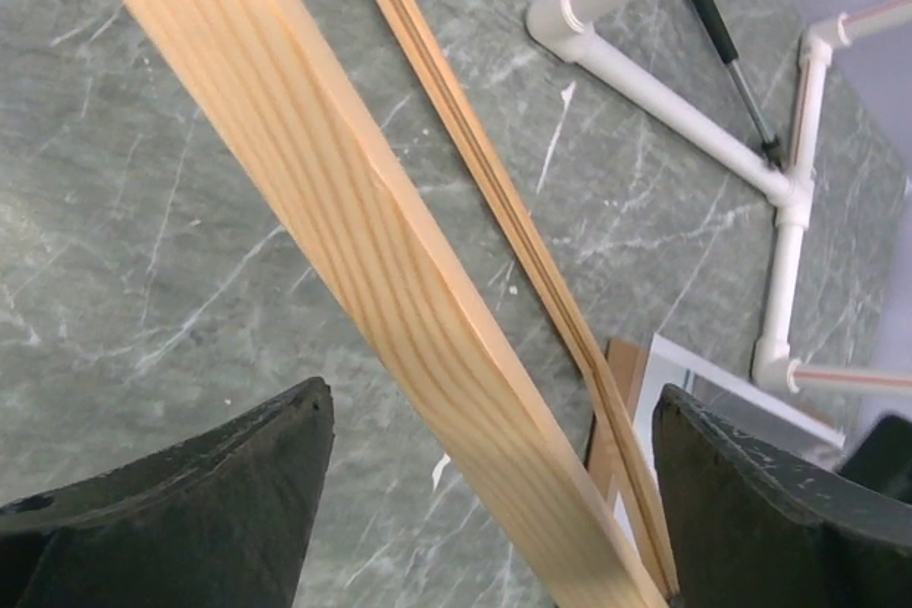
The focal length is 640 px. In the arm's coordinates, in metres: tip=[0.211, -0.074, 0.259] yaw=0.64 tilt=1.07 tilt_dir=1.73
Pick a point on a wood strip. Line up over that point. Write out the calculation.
Wood strip: pixel (218, 11)
Going straight down, the gripper lands at: (491, 392)
Error right in the image ≈ -0.060 m
Error up in the image ≈ 0.071 m
Image right, in the arm's axes = (cos(yaw), sin(yaw)) = (cos(0.64), sin(0.64)) = (0.802, 0.597)
Image up, in the arm's axes = (-sin(yaw), cos(yaw)) = (-0.597, 0.802)
Move = error right × image right + error up × image up = -0.060 × (0.802, 0.597) + 0.071 × (-0.597, 0.802) = (-0.091, 0.021) m
New position = tip + move = (0.211, -0.074) + (-0.091, 0.021) = (0.120, -0.053) m
Length of the move = √((-0.091)² + 0.021²) = 0.093 m
Lined up before the move (within 0.02 m)? 0.093 ≥ 0.02, so no
